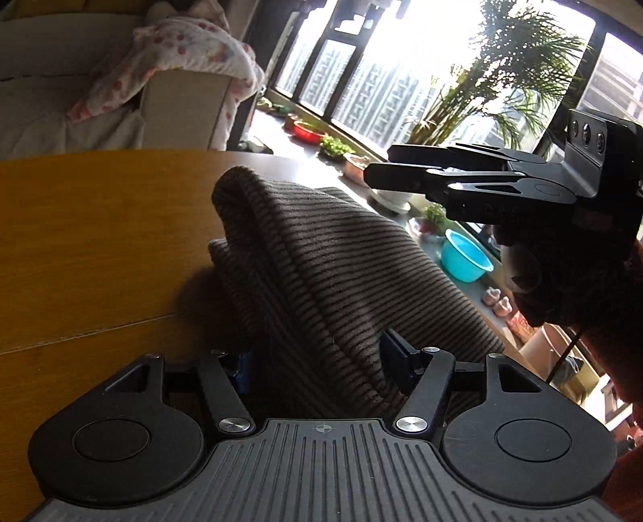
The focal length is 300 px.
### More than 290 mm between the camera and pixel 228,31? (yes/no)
Yes

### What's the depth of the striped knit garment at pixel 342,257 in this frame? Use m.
About 0.159 m

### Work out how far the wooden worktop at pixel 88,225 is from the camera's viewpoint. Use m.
About 0.197 m

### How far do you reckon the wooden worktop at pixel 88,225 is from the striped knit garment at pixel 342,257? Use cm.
About 21.3 cm

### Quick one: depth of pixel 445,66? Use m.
About 1.774 m

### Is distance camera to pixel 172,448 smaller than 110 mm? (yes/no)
Yes

